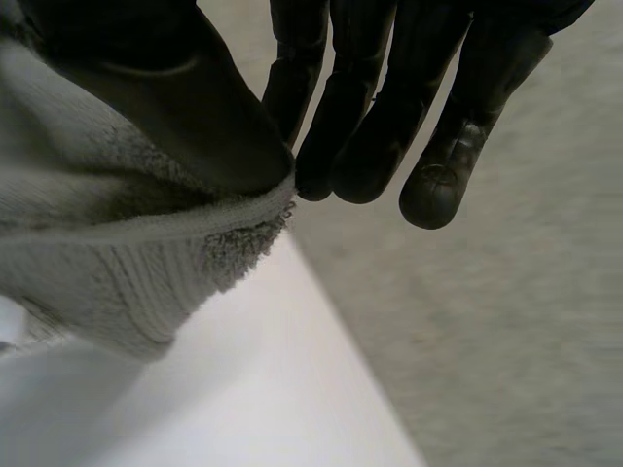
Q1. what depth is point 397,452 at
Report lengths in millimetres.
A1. Depth: 633 millimetres.

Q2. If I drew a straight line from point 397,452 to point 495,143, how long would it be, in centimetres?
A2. approx 52.4 centimetres

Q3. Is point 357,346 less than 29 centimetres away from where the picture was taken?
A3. no

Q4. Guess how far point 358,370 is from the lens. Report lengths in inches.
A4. The depth is 26.7 inches.

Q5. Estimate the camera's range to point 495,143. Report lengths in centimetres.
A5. 58.4 centimetres or so.

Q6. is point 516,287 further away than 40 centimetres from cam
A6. yes

